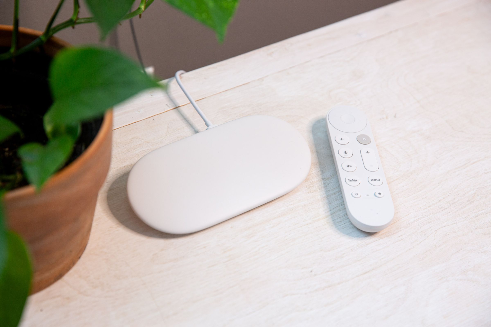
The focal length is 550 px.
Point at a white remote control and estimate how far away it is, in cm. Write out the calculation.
Position in the image: (359, 169)
Edges: (340, 105), (377, 231)
Span in the image = √((377 - 340)² + (231 - 105)²) = 131 px
Real span ≈ 11.9 cm
Distance from the camera = focal length · real span / span in the image = 550 · 11.9 / 131 = 50.0 cm
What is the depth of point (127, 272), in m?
0.446
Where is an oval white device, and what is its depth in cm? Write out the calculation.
Position in the image: (218, 174)
Edges: (130, 203), (307, 144)
Span in the image = √((307 - 130)² + (203 - 144)²) = 187 px
Real span ≈ 16.2 cm
Distance from the camera = focal length · real span / span in the image = 550 · 16.2 / 187 = 47.6 cm
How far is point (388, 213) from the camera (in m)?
0.476
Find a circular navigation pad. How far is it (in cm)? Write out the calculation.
Position in the image: (347, 118)
Edges: (328, 114), (366, 123)
Span in the image = √((366 - 328)² + (123 - 114)²) = 39 px
Real span ≈ 3.8 cm
Distance from the camera = focal length · real span / span in the image = 550 · 3.8 / 39 = 53.6 cm
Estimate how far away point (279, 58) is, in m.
0.601
